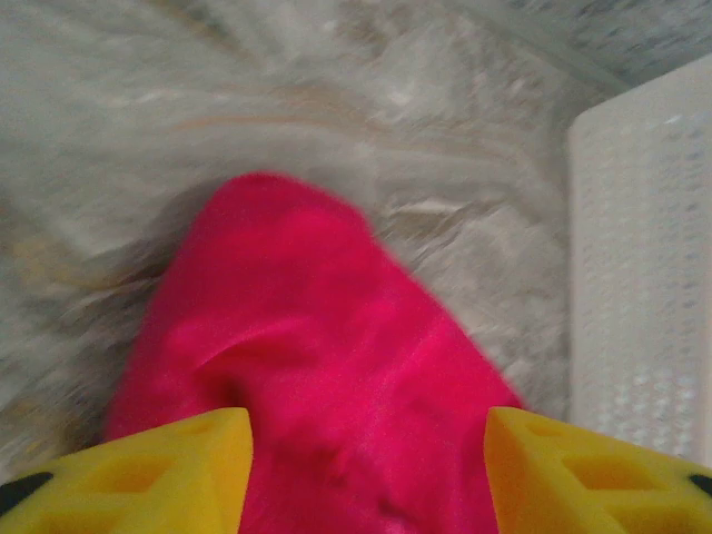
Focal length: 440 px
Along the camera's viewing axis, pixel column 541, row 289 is 33.1 centimeters out.
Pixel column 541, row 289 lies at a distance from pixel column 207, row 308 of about 26.8 centimeters.
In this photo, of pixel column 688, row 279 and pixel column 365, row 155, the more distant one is pixel column 688, row 279.
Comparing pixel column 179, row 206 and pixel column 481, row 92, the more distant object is pixel column 481, row 92.
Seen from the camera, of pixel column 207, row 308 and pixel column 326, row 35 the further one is pixel column 326, row 35.
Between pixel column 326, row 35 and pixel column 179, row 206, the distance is 9.5 centimeters.
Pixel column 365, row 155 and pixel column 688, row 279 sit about 22.5 centimeters from each other.
